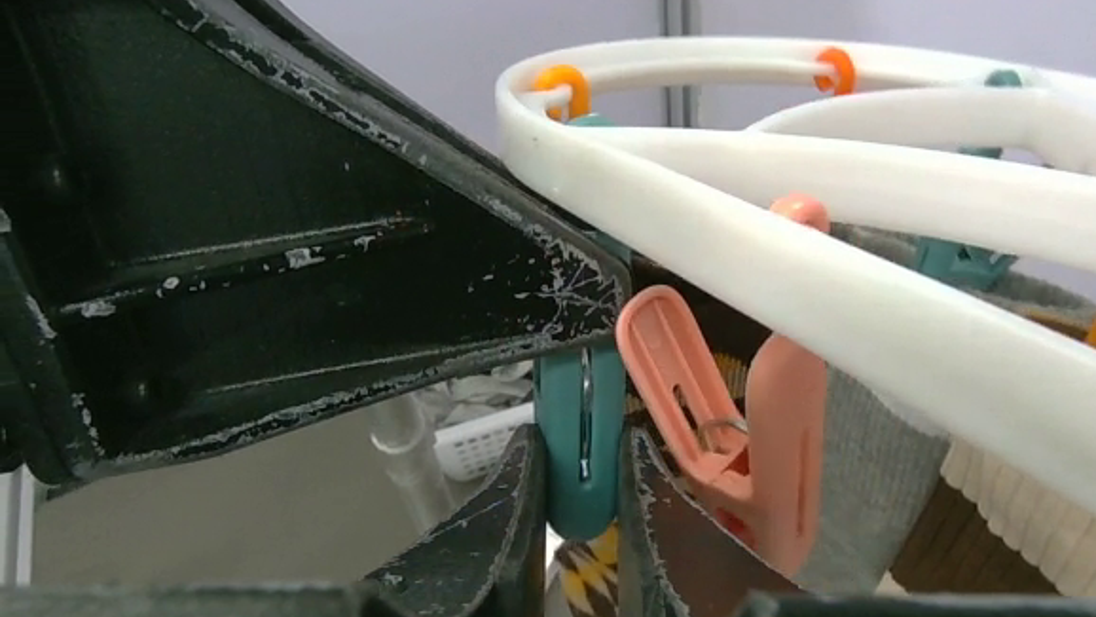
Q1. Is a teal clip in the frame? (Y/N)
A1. Y

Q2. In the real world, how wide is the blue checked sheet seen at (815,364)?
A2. not in frame

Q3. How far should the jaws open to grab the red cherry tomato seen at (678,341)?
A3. not in the image

